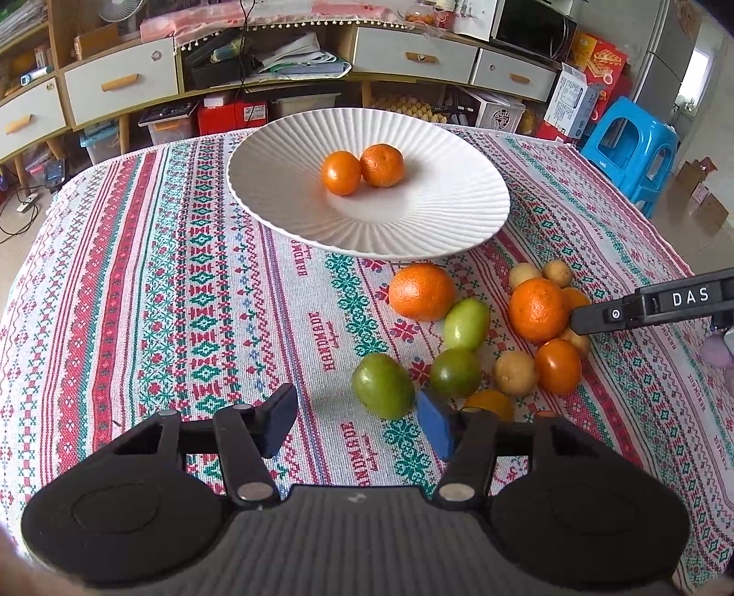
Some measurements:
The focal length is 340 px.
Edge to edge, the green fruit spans 33 millimetres.
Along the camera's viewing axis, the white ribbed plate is 228 millimetres out.
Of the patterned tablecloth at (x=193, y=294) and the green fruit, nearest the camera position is the green fruit.
